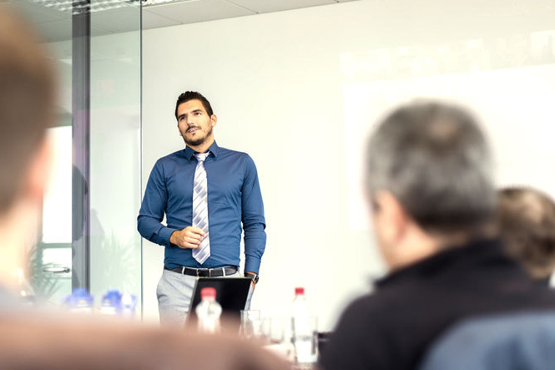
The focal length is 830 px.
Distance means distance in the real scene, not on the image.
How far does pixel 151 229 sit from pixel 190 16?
317 cm

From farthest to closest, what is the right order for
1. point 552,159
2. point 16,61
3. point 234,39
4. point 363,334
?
point 234,39 > point 552,159 > point 363,334 > point 16,61

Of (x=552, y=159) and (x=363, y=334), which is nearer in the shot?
(x=363, y=334)

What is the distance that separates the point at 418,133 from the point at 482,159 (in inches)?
4.1

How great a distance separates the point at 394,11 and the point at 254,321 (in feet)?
13.8

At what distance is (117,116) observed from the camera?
3.94 meters

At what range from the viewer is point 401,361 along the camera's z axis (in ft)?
3.66

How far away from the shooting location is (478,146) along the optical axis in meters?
1.26

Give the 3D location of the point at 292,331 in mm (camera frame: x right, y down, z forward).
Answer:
(49, 479, 2731)

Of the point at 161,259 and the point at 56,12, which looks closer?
the point at 56,12

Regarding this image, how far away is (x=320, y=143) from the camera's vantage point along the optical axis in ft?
21.5

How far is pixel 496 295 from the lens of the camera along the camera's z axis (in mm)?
1188

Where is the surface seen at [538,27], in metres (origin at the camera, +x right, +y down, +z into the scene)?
(1.86, -1.12, 5.98)

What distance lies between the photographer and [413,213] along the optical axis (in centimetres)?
125

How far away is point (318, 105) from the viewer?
659 centimetres

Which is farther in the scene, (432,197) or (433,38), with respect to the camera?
(433,38)

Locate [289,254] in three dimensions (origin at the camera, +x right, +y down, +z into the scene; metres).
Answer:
(0.09, 0.54, 6.55)

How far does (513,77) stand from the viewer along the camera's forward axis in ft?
19.8

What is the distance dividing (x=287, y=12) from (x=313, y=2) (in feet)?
0.96

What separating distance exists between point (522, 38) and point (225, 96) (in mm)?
2376

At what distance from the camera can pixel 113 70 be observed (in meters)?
3.95

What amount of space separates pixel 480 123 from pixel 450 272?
0.25 m

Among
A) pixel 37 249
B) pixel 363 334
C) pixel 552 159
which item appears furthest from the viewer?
pixel 552 159
